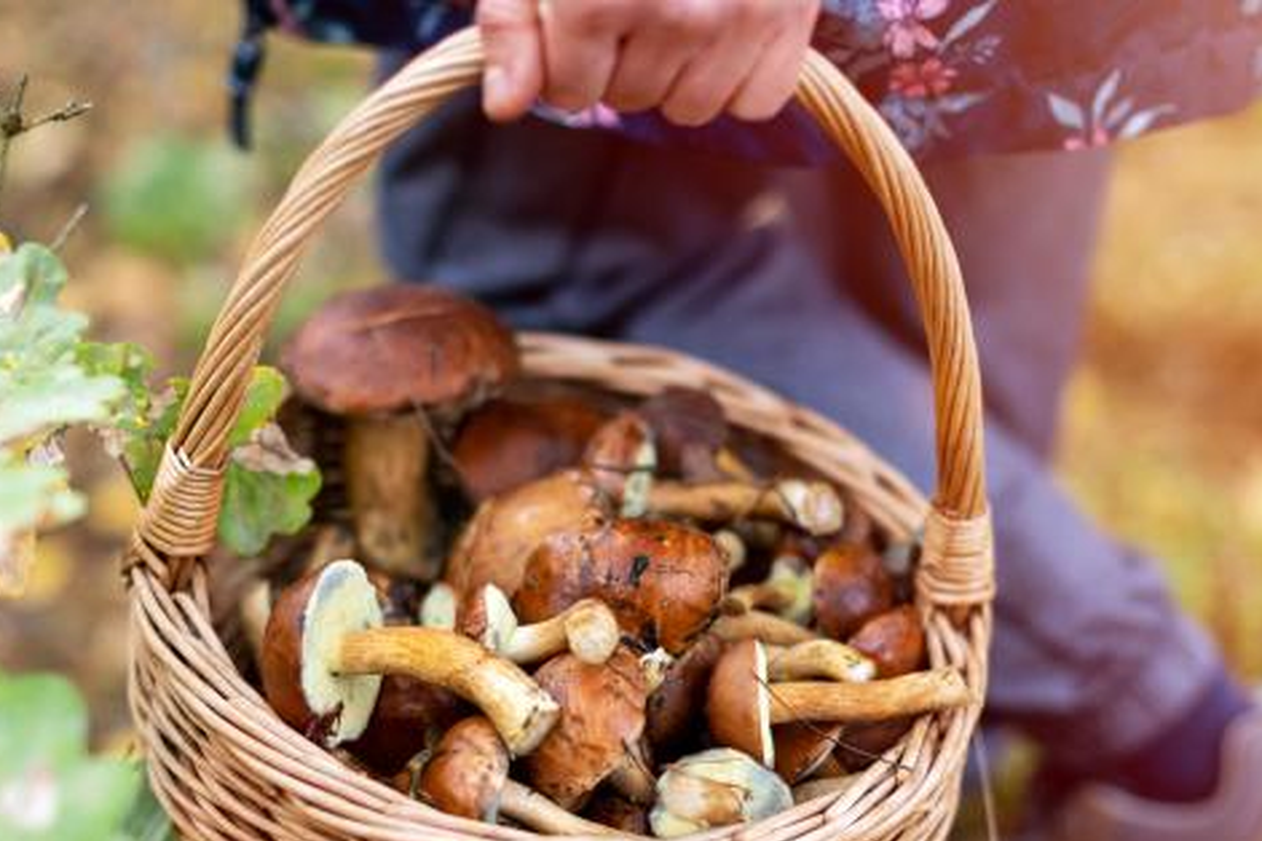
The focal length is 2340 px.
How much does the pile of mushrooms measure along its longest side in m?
0.260 m.
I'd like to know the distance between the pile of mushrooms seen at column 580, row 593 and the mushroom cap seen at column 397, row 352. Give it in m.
0.134 m.
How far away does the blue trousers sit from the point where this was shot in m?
1.092 m.
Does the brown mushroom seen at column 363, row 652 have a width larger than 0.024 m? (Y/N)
Y.
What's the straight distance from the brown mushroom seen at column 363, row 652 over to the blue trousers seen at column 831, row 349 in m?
0.357 m.
